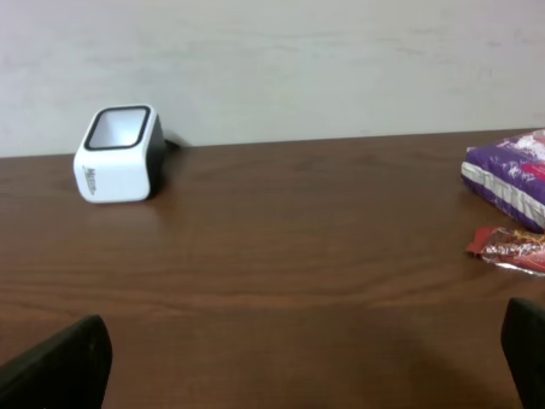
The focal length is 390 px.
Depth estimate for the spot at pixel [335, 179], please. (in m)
0.50 m.
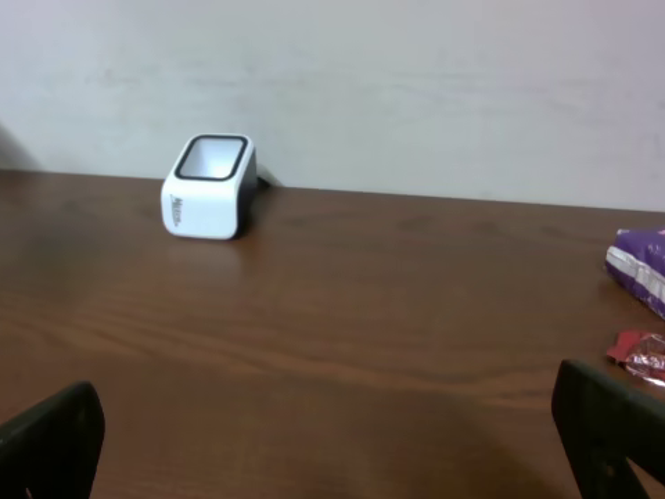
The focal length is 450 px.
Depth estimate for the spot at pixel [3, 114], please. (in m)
0.65 m.
